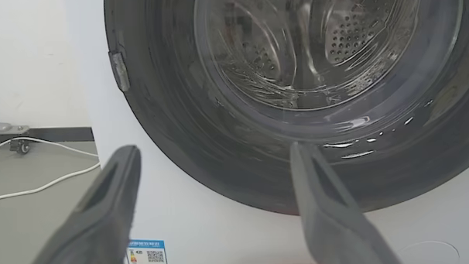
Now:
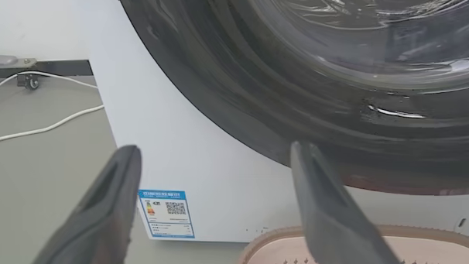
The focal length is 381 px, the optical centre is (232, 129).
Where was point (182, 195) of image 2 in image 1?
[161, 244]
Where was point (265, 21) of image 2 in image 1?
[228, 106]
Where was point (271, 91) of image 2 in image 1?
[232, 158]
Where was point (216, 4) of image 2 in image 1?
[191, 95]
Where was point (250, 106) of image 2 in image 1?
[216, 169]
